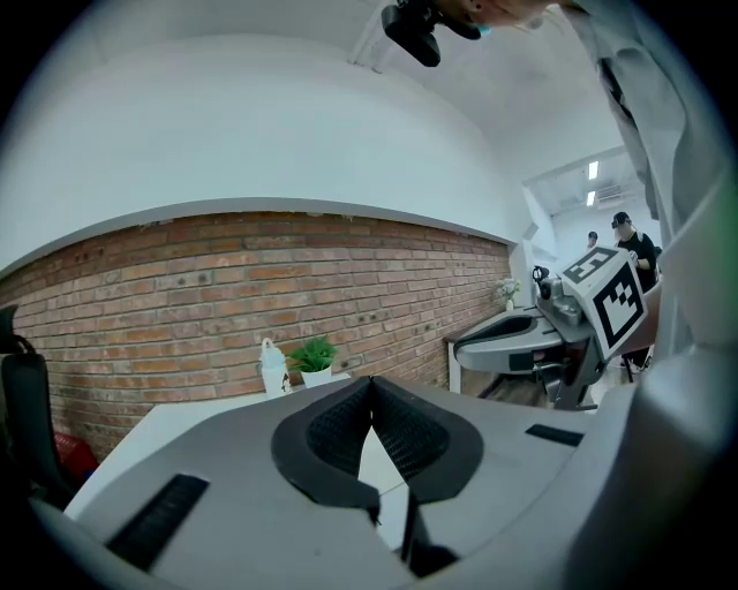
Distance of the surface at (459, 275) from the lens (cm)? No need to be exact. 117cm
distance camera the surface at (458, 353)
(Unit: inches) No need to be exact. 7in
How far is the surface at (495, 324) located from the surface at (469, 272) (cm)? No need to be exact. 126cm
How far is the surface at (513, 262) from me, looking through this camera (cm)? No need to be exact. 167cm
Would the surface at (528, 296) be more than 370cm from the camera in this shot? nope
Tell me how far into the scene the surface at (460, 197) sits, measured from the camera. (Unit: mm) 1041mm
